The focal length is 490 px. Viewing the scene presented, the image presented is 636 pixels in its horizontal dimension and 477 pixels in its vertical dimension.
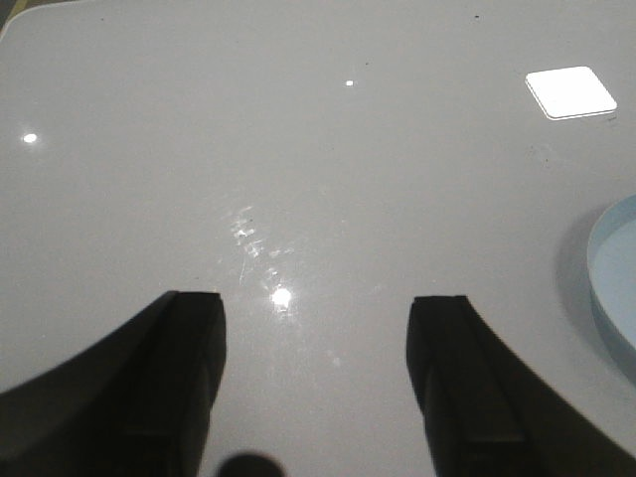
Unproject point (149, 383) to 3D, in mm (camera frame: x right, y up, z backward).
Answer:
(-29, -29, -85)

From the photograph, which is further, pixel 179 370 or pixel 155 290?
pixel 155 290

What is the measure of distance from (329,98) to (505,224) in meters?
0.235

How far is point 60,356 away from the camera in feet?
1.217

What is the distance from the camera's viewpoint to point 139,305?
393 mm

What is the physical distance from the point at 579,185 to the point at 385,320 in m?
0.221

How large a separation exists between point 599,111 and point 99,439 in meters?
0.545

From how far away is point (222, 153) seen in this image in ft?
1.628

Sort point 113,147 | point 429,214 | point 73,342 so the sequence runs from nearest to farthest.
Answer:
point 73,342
point 429,214
point 113,147

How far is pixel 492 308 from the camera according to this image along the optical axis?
1.208 feet

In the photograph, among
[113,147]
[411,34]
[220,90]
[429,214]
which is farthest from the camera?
[411,34]

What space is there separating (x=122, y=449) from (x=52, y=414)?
0.013 m

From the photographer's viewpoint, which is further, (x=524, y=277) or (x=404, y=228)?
(x=404, y=228)

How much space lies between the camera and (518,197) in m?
0.433

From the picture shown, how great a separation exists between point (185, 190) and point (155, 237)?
2.26 inches

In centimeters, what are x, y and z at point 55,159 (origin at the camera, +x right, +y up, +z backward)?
(-27.3, 5.9, -50.9)

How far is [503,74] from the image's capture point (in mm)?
543

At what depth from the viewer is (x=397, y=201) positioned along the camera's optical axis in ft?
1.446

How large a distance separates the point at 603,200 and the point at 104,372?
44.6 cm

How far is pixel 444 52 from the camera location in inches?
22.70

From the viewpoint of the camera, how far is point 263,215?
44.2 cm

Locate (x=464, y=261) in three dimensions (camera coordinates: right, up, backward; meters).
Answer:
(0.118, -0.037, -0.395)

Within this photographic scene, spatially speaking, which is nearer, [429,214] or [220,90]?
[429,214]
